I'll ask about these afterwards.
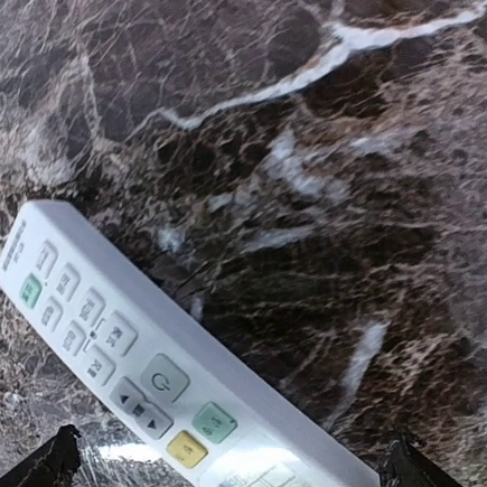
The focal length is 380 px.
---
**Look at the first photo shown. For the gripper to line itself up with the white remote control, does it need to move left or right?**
left

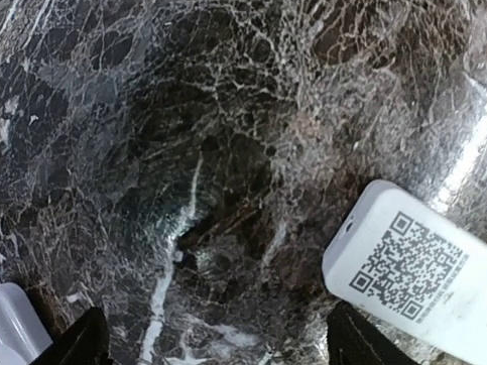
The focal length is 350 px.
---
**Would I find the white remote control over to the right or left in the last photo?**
right

